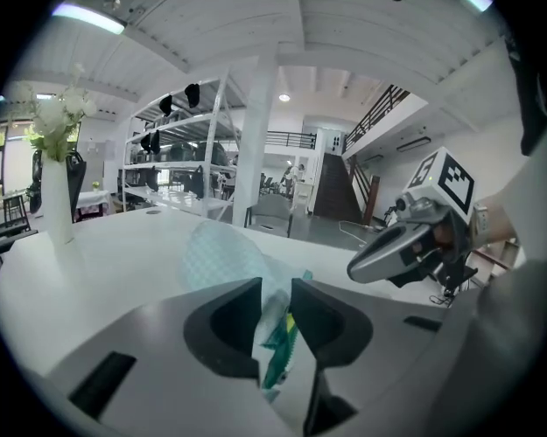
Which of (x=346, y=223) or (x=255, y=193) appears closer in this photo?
(x=255, y=193)

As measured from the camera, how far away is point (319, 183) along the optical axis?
299.2cm

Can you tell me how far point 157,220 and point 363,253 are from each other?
52.0 cm

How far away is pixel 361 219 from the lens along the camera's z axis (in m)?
3.124

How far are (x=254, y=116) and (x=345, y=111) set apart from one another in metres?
6.252

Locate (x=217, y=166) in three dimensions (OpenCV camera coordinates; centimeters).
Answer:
(-51.3, -47.3, 111.1)

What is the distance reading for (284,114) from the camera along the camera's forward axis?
17.378 ft

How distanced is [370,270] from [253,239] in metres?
0.273

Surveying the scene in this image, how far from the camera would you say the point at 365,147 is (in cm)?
333.1

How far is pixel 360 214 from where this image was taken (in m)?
3.328

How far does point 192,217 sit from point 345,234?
2.339 meters

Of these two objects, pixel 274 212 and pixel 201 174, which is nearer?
pixel 201 174

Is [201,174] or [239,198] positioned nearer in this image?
[201,174]

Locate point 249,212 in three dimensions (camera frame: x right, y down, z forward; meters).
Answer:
(-0.262, -0.063, 1.453)

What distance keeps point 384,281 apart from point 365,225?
11.520ft

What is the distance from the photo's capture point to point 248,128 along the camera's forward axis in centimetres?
127.1

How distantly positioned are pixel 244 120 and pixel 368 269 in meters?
1.676

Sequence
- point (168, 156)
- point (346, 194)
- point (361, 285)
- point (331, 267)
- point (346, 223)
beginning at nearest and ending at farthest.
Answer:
point (361, 285)
point (331, 267)
point (168, 156)
point (346, 223)
point (346, 194)

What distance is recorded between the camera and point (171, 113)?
1.015 m

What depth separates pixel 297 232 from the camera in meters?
2.042

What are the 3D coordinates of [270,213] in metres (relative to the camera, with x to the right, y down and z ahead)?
(-0.031, -0.056, 1.537)

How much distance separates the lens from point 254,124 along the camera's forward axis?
1.249 metres

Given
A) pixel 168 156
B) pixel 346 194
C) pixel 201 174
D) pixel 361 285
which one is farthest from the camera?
pixel 346 194
